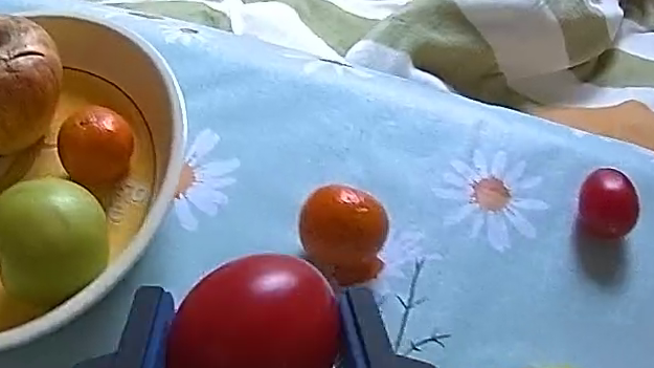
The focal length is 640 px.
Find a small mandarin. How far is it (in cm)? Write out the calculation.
Pixel: (96, 146)
Edge pixels: (61, 124), (130, 169)
Apparent size = √((130 - 61)² + (169 - 124)²) = 82 px
True size ≈ 3.9 cm
Depth = focal length × true size / apparent size = 640 × 3.9 / 82 = 30.4 cm
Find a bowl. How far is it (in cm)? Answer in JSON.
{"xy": [166, 88], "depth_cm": 30.2}
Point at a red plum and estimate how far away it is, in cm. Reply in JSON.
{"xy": [253, 340], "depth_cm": 10.4}
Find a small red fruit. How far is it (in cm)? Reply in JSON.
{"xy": [606, 203], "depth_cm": 26.0}
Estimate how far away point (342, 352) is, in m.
0.110
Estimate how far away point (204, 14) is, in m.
0.596
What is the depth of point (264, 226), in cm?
29.4
